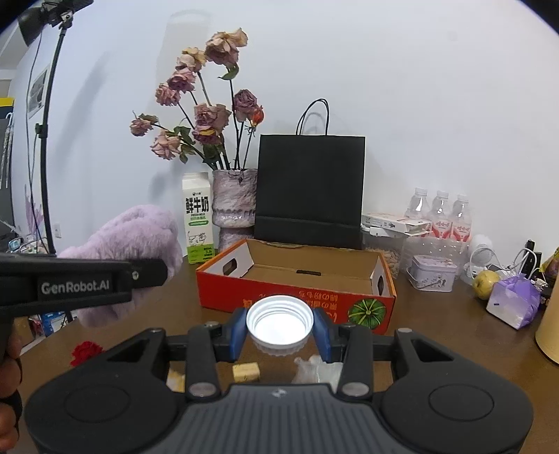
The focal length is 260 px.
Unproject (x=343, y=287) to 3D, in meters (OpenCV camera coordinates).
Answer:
(0.137, 0.079, 0.552)

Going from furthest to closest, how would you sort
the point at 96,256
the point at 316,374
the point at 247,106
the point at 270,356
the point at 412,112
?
the point at 412,112, the point at 247,106, the point at 270,356, the point at 316,374, the point at 96,256

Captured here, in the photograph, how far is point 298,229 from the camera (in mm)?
611

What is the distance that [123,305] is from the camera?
0.14 meters

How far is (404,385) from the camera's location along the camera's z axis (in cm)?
5.4

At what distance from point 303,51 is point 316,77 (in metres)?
0.10

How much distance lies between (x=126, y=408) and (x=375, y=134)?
0.71 meters

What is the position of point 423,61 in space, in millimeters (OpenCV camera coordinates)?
(392, -522, 485)

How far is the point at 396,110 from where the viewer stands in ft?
1.84

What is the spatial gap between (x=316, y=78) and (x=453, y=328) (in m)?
0.68

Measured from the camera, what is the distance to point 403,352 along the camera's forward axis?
0.07 m

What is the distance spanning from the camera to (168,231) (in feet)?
0.55

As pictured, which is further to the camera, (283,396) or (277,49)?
(277,49)

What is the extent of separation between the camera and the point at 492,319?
388 millimetres

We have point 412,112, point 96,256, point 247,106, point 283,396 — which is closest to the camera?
point 283,396

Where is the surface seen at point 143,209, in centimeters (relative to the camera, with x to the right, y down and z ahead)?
(-10.1, -3.1, 17.1)

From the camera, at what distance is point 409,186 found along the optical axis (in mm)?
611

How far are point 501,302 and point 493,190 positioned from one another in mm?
342

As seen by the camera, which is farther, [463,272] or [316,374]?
[463,272]

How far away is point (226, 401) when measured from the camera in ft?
0.17

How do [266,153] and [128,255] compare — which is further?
[266,153]

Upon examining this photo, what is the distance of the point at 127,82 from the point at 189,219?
2.376 ft

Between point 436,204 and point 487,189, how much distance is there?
18.1cm
